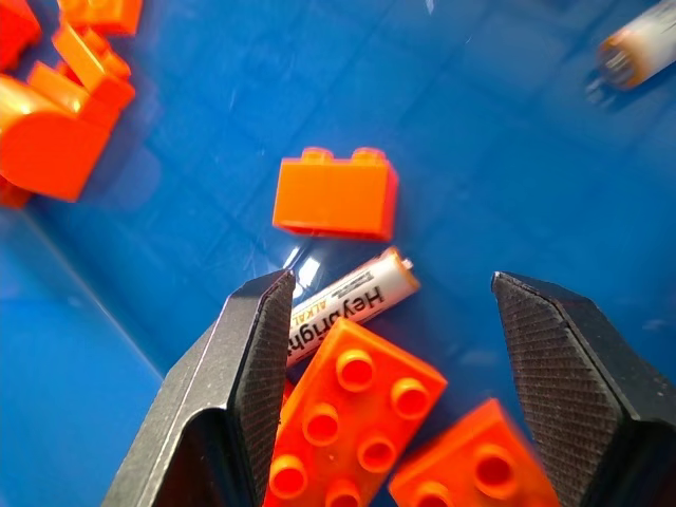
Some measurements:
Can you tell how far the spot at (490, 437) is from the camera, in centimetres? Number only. 9.1
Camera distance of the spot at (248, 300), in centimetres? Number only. 8.1
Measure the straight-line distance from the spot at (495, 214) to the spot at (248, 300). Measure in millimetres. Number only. 70
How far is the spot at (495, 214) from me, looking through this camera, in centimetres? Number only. 11.1
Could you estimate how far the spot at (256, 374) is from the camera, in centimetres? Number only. 6.8
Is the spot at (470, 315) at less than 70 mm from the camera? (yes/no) No.
